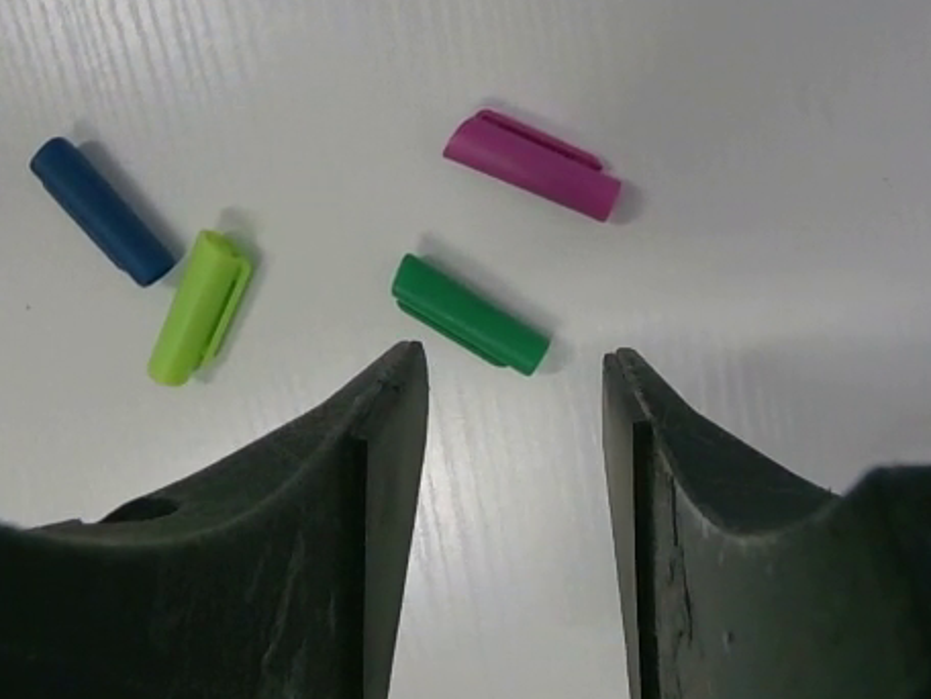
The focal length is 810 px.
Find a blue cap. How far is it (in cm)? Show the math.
Position in the image: (62, 166)
Edges: (42, 147), (160, 277)
Span in the image = sqrt((160 - 42)^2 + (277 - 147)^2) = 176 px
True span: about 4.3 cm
Depth = focal length * true span / span in the image = 810 * 4.3 / 176 = 19.8 cm
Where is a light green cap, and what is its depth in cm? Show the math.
Position in the image: (211, 293)
Edges: (174, 384), (230, 239)
Span in the image = sqrt((230 - 174)^2 + (384 - 239)^2) = 155 px
True span: about 4.1 cm
Depth = focal length * true span / span in the image = 810 * 4.1 / 155 = 21.4 cm
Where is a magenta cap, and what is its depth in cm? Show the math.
Position in the image: (493, 144)
Edges: (457, 129), (618, 195)
Span in the image = sqrt((618 - 457)^2 + (195 - 129)^2) = 174 px
True span: about 4.1 cm
Depth = focal length * true span / span in the image = 810 * 4.1 / 174 = 19.1 cm
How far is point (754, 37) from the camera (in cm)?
18.7
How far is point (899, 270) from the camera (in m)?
0.19
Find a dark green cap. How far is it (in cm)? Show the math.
Position in the image: (437, 299)
Edges: (397, 275), (537, 362)
Span in the image = sqrt((537 - 397)^2 + (362 - 275)^2) = 165 px
True span: about 4.0 cm
Depth = focal length * true span / span in the image = 810 * 4.0 / 165 = 19.6 cm
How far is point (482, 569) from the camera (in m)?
0.22
